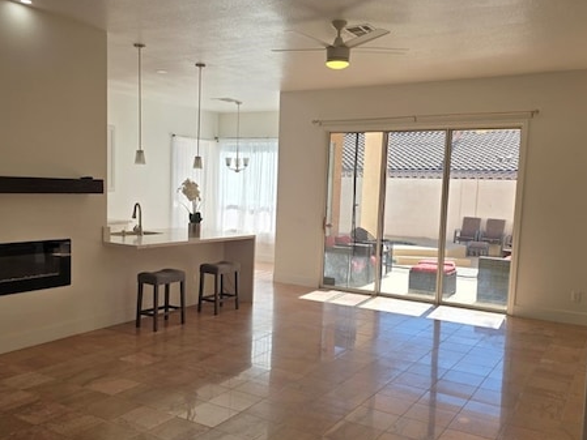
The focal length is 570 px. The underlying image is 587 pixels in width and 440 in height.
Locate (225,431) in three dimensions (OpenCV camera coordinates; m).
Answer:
(-0.40, 1.25, 3.29)

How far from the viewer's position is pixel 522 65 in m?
6.19

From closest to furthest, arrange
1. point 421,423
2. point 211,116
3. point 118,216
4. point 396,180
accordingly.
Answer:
point 421,423 < point 396,180 < point 118,216 < point 211,116

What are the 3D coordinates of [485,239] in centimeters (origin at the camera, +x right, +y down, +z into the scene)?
(239, 25, 713)

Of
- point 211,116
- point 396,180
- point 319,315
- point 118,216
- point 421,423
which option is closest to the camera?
point 421,423

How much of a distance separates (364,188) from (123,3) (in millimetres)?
4299

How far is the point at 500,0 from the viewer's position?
4.15 m

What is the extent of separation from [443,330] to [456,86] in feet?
9.86

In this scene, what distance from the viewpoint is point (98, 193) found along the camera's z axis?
17.4 feet

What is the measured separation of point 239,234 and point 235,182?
430 cm

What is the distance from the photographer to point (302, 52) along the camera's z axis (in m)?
5.83

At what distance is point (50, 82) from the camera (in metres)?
4.86

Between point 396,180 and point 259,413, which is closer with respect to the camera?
point 259,413

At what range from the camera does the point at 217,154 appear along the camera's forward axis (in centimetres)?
1118

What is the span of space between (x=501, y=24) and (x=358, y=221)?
368 centimetres

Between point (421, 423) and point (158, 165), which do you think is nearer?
point (421, 423)

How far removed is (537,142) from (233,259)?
12.5 ft

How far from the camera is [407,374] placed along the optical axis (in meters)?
4.49

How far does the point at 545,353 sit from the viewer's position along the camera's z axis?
526 centimetres

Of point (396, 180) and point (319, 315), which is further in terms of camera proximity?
point (396, 180)

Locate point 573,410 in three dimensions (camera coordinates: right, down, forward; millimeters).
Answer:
(1907, 1304, 3856)

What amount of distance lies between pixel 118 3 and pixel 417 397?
372 cm

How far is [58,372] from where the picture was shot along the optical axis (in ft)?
13.7
